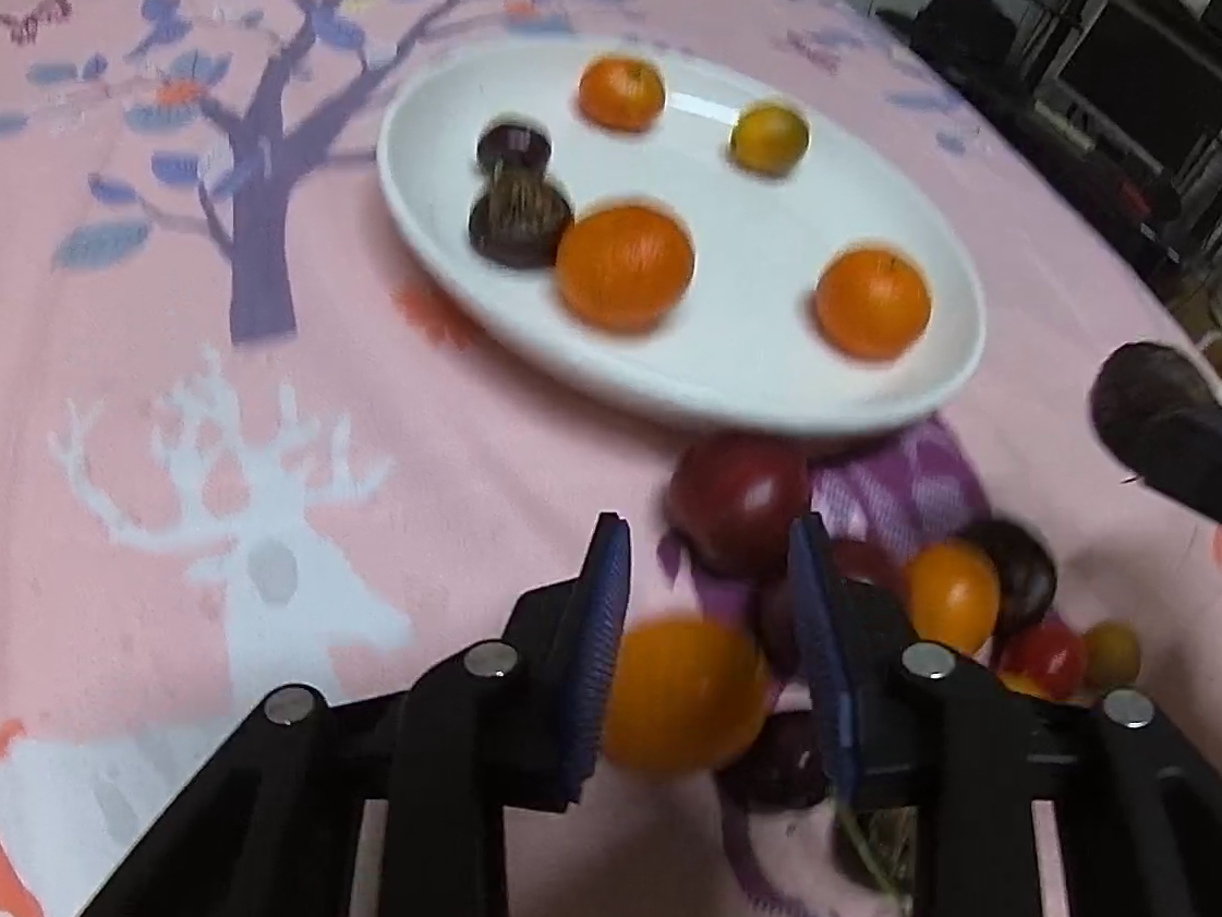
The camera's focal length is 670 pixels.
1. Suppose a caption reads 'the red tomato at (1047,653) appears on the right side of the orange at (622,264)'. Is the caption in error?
no
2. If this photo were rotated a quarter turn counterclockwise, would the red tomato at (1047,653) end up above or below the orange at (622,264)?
above
